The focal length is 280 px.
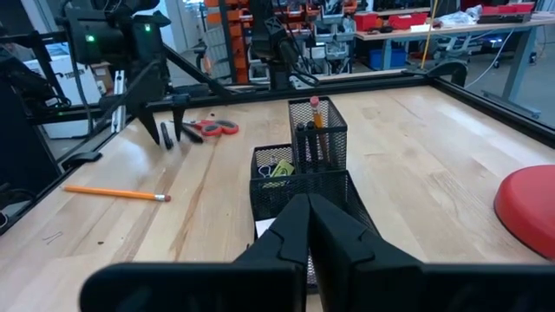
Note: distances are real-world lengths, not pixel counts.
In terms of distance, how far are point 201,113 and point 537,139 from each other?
1.974 ft

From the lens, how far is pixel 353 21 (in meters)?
1.93

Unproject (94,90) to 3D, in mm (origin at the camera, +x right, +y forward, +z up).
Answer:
(-1753, 2659, 628)

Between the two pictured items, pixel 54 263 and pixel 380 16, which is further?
pixel 380 16

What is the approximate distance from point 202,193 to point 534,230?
13.53 inches

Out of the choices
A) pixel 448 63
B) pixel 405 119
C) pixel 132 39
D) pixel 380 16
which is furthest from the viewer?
pixel 380 16

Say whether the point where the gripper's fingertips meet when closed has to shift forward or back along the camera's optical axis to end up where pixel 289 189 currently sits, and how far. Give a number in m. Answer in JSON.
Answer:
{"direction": "forward", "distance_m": 0.183}

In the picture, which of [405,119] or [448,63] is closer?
[405,119]

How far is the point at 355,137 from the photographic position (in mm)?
464

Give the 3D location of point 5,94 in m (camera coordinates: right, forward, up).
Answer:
(-1.406, 1.436, 0.321)

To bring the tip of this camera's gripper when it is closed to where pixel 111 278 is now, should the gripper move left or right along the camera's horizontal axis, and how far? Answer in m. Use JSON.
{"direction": "left", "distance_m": 0.031}

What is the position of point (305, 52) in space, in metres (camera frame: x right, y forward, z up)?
(0.192, 1.982, 0.735)

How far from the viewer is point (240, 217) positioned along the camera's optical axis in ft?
1.05

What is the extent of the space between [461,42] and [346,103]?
132.65 inches

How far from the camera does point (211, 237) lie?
29.5 centimetres

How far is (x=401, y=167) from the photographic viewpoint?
1.232 ft

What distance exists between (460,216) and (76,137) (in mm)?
3165

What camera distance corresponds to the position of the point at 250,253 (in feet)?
0.20

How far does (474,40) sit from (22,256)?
4135 mm

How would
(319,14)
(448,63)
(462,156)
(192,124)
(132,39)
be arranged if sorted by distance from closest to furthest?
(462,156) → (132,39) → (192,124) → (448,63) → (319,14)

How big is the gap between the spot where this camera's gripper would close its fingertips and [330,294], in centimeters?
4.0

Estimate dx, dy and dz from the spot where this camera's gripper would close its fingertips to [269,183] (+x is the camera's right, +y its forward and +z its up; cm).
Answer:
(-2.0, 18.2, -0.9)

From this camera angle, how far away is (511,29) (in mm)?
1900

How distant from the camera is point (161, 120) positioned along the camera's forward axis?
0.62 metres

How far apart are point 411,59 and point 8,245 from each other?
382.6 cm

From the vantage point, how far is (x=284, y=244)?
65 mm

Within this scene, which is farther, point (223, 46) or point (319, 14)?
point (223, 46)
